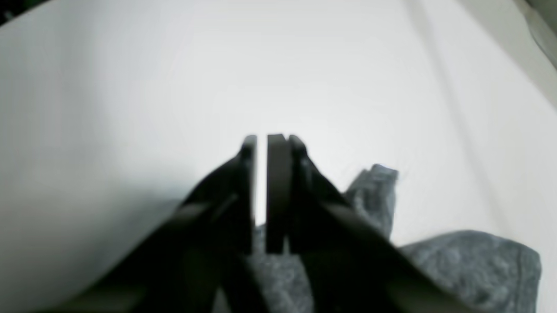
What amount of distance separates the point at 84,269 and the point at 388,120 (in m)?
0.227

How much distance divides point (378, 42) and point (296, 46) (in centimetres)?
8.3

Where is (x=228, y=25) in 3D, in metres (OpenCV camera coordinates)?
(-0.037, -0.096, 0.212)

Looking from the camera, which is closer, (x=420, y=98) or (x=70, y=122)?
(x=70, y=122)

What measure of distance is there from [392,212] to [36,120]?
22.8cm

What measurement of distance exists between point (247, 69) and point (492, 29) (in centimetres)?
30.3

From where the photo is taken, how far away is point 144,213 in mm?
150

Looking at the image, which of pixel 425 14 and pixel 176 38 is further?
pixel 425 14

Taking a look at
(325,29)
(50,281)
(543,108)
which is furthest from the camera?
(543,108)

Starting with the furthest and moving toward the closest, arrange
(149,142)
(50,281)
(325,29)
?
(325,29) > (149,142) > (50,281)

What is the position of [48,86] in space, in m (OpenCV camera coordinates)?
(-0.129, -0.039, 0.154)

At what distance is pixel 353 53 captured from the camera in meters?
0.245

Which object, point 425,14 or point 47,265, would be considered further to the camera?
point 425,14

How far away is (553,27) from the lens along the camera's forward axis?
0.354 m

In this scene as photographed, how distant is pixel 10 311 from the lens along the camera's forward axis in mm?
116

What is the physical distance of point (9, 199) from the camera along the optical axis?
130 millimetres

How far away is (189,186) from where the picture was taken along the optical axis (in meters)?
0.162

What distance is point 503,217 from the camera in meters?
0.245

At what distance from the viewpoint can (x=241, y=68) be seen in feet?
0.664

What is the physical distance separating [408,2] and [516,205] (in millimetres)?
217

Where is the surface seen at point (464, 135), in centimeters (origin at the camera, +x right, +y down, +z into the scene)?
(16.6, -1.8, 26.0)

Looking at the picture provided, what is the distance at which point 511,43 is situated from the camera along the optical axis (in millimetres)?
337

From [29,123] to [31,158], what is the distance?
0.78 inches
